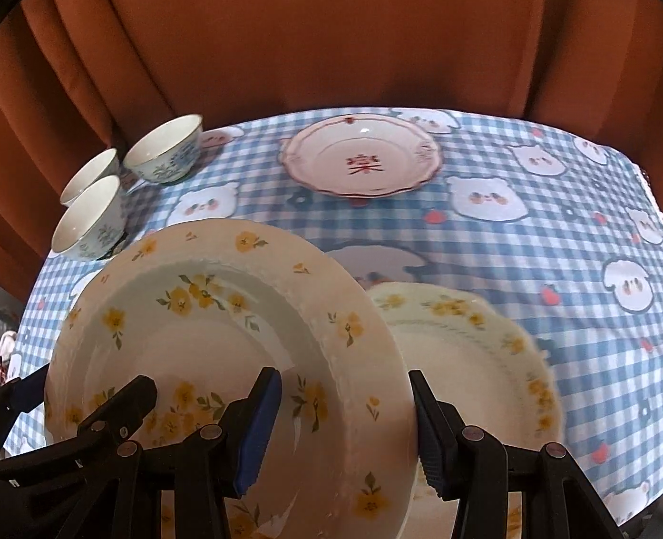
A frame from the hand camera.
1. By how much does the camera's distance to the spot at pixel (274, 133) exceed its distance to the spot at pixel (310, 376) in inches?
Close to 12.0 in.
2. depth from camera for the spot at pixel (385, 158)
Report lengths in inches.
About 13.1 in from the camera.
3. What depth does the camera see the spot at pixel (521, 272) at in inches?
9.4 in, roughly.
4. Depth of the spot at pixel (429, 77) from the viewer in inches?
Roughly 14.6 in from the viewpoint.
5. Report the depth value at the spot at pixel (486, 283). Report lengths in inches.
I'd estimate 9.3 in.
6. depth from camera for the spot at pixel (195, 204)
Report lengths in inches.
Depth: 13.3 in.
